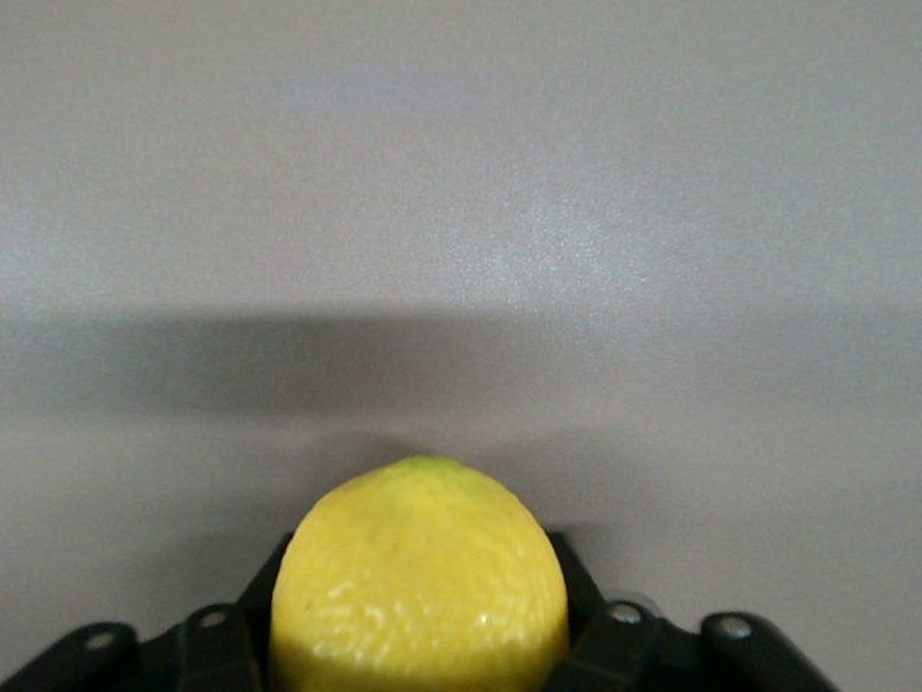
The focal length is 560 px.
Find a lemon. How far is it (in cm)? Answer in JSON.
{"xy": [421, 583], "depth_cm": 10.5}
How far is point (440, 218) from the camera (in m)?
0.148
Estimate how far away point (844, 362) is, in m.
0.156
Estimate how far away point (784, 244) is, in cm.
15.3
